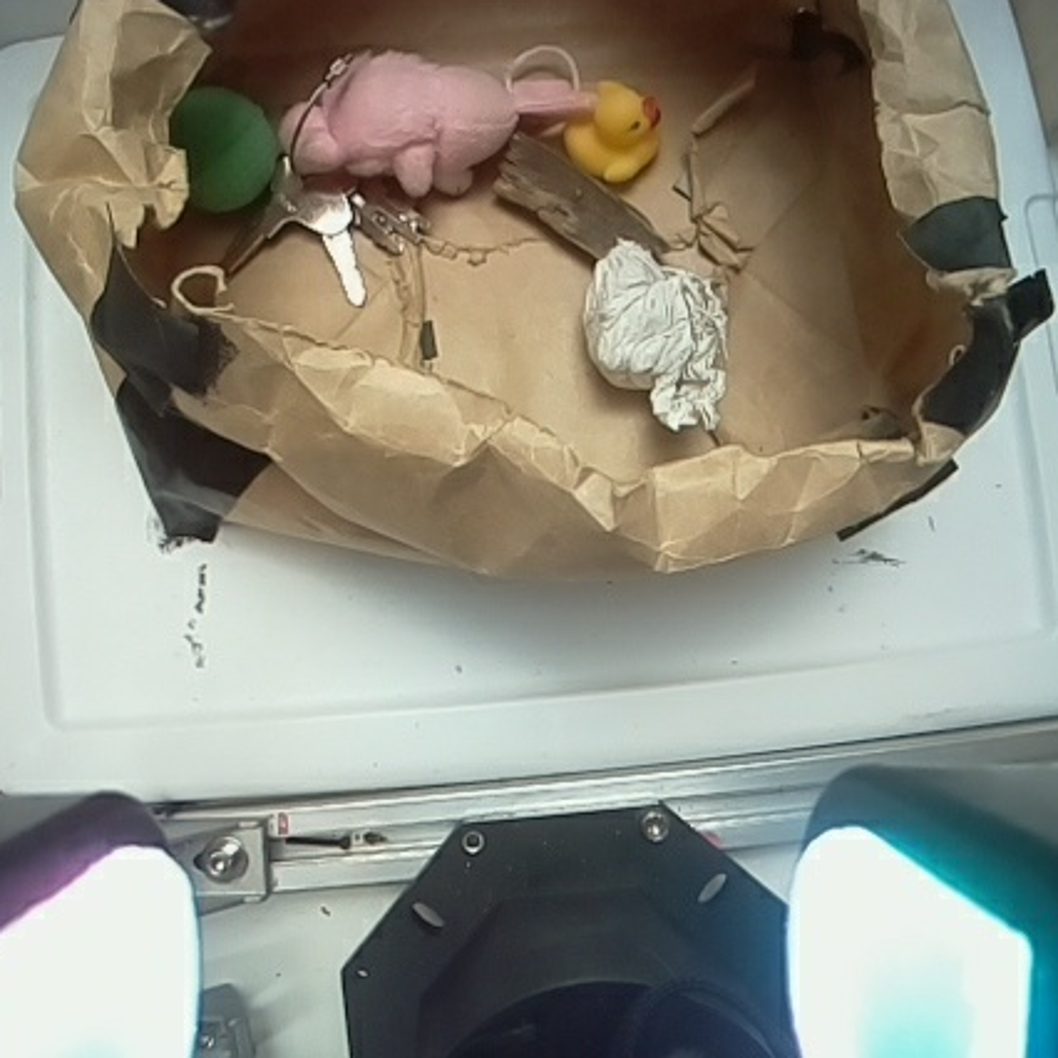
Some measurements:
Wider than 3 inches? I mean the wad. no
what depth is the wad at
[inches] 10.2
